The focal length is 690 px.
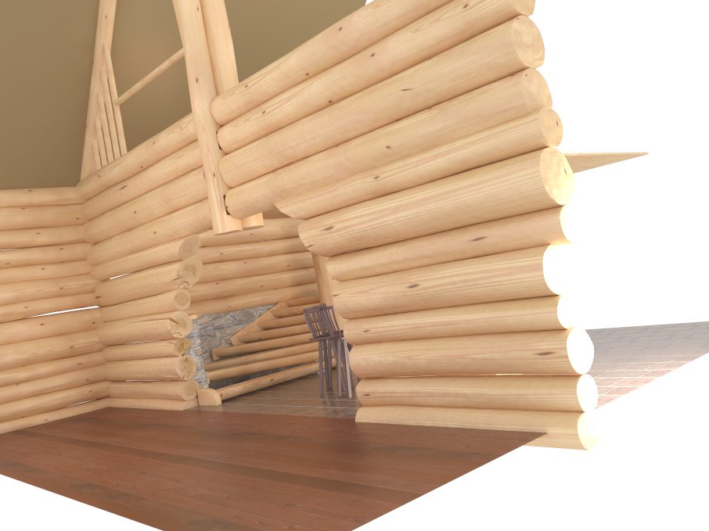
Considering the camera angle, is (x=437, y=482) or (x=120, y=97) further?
(x=120, y=97)

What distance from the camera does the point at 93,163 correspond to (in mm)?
13651

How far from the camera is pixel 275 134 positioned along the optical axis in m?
8.74

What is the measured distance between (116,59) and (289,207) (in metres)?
6.41

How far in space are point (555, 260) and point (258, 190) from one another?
14.3 feet

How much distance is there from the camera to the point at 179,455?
7.88 meters

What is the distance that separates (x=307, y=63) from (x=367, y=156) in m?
1.52

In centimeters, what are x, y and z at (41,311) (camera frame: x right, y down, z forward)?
(-590, 87, 1321)

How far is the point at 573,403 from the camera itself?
234 inches

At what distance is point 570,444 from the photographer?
233 inches

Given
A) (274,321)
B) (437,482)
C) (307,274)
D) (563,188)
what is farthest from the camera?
(307,274)

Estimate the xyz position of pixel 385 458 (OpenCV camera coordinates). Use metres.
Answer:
(0.28, 1.72, 6.16)

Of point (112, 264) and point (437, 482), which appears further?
point (112, 264)

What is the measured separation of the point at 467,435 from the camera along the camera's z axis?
647 cm

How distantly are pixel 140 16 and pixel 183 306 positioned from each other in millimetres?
5488

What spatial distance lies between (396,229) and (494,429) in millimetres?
2253

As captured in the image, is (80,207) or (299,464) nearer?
(299,464)

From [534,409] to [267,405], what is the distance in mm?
5079

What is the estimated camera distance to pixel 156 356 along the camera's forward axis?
478 inches

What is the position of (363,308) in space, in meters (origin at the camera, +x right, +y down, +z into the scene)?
(0.10, 0.48, 7.80)

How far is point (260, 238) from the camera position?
562 inches

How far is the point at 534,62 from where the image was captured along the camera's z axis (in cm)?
616

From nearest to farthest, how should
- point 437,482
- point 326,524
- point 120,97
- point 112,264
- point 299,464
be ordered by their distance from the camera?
1. point 326,524
2. point 437,482
3. point 299,464
4. point 120,97
5. point 112,264
